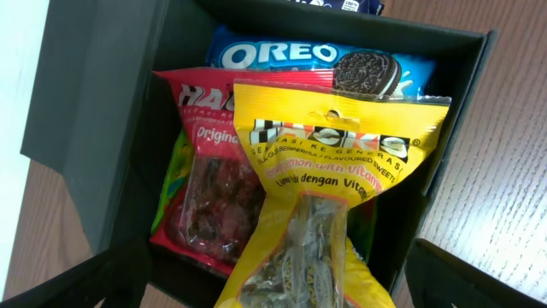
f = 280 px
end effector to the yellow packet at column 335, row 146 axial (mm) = 57
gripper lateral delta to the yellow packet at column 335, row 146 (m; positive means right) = 0.031
